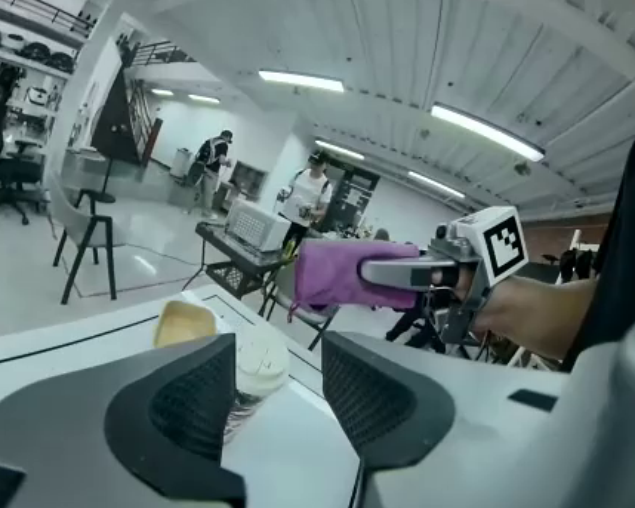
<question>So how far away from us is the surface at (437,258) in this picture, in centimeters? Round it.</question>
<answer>Depth: 24cm.</answer>
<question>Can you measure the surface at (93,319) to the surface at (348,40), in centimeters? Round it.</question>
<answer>Around 312cm, point to point.</answer>
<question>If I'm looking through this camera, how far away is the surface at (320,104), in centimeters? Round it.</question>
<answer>It's roughly 392cm from the lens.</answer>
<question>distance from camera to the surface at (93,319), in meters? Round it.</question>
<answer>Depth: 0.31m.</answer>
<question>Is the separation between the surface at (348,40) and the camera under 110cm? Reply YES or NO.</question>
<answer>NO</answer>
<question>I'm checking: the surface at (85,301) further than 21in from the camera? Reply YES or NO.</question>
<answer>YES</answer>
